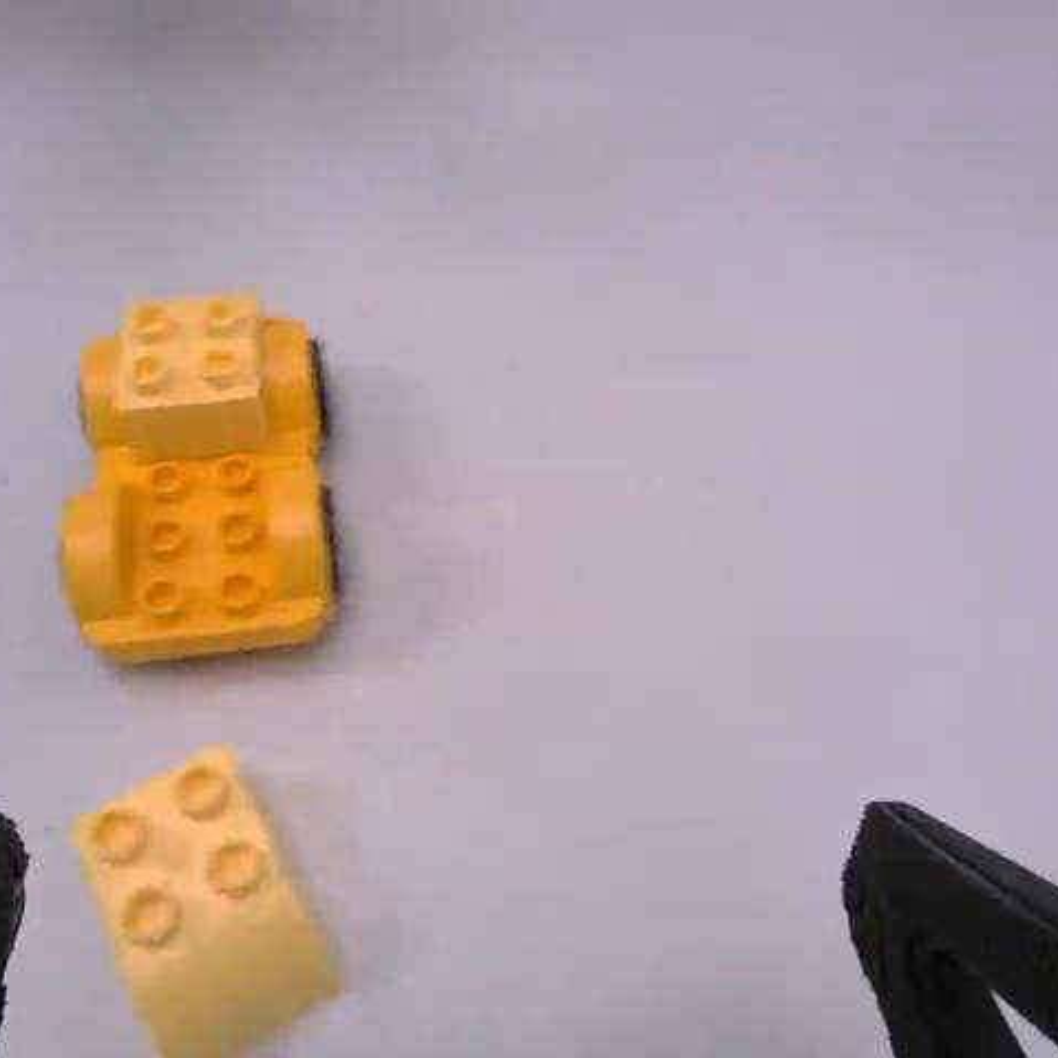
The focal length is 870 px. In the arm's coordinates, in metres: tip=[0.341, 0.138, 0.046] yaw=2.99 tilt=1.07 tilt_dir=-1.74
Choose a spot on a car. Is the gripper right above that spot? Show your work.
Car: pixel (202, 542)
Where the gripper would land: (427, 979)
Gap right in the picture ≈ -0.050 m
Gap up in the picture ≈ 0.085 m
Picture right, in the arm's axes = (cos(yaw), sin(yaw)) = (cos(2.99), sin(2.99)) = (-0.989, 0.151)
Picture up, in the arm's axes = (-sin(yaw), cos(yaw)) = (-0.151, -0.989)
Move = gap right × picture right + gap up × picture up = -0.050 × (-0.989, 0.151) + 0.085 × (-0.151, -0.989) = (0.037, -0.092) m
New position = tip + move = (0.341, 0.138) + (0.037, -0.092) = (0.378, 0.046) m
Length of the move = √(0.037² + (-0.092)²) = 0.099 m
Lined up (within 0.02 m)? 0.099 ≥ 0.02, so no
